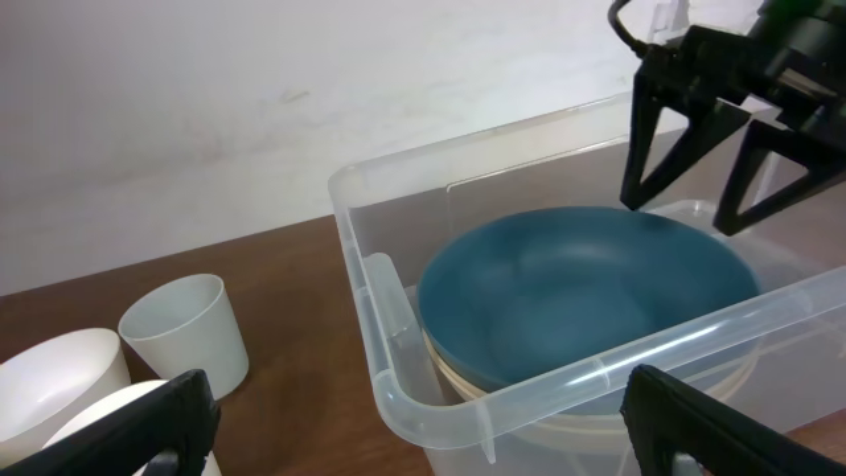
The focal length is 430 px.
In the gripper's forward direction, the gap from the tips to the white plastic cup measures 16.7 centimeters.
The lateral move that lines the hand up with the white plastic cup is 16.6 centimeters left.
